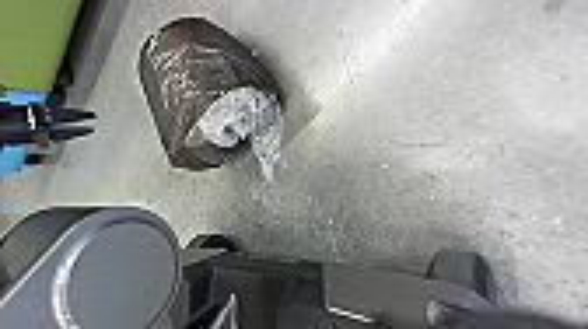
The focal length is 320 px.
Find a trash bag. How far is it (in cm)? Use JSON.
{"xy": [211, 89], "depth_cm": 60.5}
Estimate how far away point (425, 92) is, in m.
0.555
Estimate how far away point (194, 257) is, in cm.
63.5
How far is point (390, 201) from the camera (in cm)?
59.5
